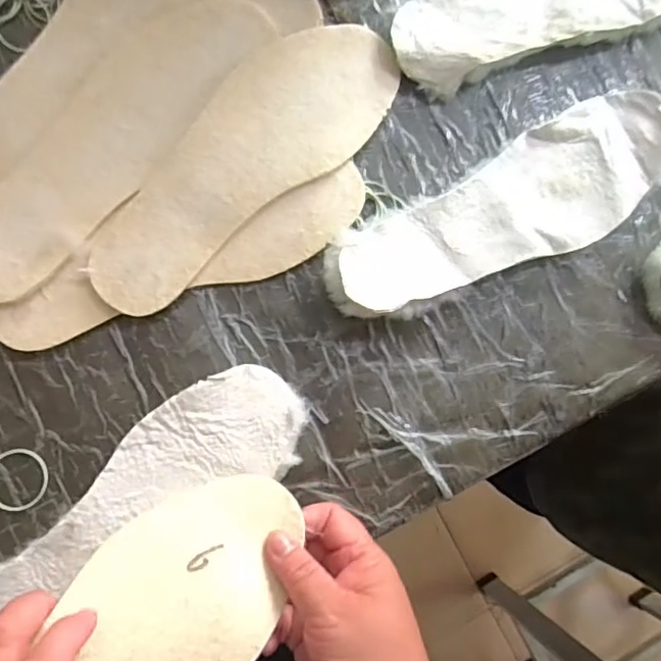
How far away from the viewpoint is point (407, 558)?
4.144 feet

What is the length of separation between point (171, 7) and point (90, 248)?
0.573ft

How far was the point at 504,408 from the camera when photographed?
438 millimetres

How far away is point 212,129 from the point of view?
398mm

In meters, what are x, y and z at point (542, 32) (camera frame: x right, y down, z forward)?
(0.153, -0.218, 0.443)

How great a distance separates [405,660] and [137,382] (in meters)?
0.24

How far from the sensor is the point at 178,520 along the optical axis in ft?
1.00

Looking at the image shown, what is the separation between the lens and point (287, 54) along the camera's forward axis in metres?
0.41

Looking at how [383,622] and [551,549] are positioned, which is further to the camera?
[551,549]

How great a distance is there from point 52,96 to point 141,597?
32.8cm

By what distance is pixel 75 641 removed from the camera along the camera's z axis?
0.25 meters

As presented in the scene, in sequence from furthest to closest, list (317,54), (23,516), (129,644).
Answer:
(317,54), (23,516), (129,644)

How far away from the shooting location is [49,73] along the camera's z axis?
15.22 inches

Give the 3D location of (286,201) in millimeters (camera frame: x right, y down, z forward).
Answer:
(-33, -92, 415)

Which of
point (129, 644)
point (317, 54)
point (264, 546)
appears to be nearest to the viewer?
point (129, 644)

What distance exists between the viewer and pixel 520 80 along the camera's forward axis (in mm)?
459

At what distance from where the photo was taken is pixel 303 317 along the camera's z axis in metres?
0.42

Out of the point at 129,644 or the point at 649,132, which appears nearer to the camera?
the point at 129,644

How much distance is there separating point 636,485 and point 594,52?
17.08 inches

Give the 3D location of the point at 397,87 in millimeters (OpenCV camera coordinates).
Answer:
(47, -179, 437)

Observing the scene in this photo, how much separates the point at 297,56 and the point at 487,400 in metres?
0.28

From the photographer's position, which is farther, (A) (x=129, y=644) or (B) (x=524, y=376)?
(B) (x=524, y=376)

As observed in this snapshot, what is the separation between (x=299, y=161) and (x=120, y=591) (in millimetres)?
296
